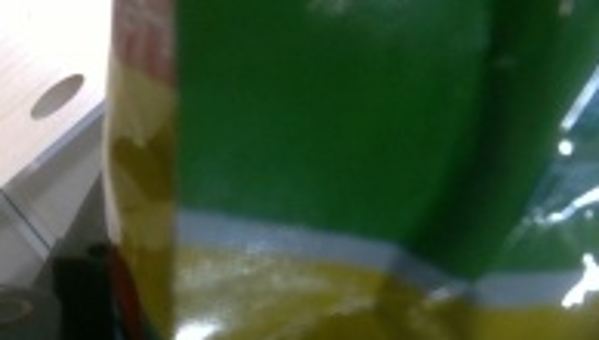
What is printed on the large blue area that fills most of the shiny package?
The large area filling most of the package is green, not blue, and no print is readable on it.
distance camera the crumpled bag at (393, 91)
6.1 centimetres
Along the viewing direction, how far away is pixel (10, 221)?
161.6 centimetres
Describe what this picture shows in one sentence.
A blurry close-up of a shiny plastic package with green, pale grey and yellow areas fills most of the view, with a pale surface with a dark oval hole at the upper left.
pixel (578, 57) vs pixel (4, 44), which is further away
pixel (4, 44)
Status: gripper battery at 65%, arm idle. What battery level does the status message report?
The status message reports a gripper battery level of 65%.
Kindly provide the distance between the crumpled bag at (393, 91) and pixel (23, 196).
172.2 centimetres
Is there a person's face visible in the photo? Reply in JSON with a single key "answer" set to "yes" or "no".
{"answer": "no"}
